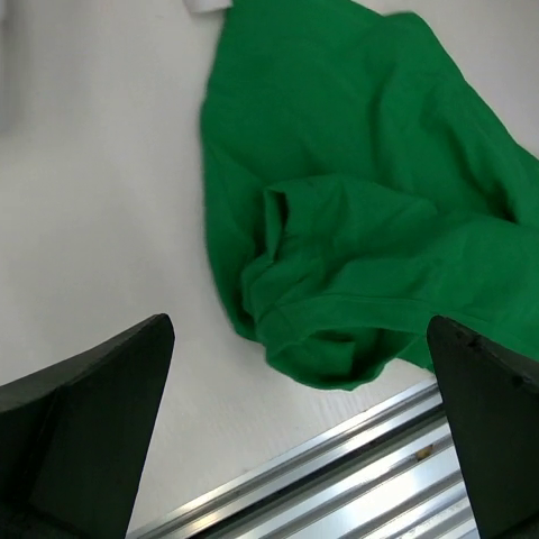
lateral correction for the green garment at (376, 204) - Right.
remaining stroke from fingertips to the green garment - 17.0 cm.
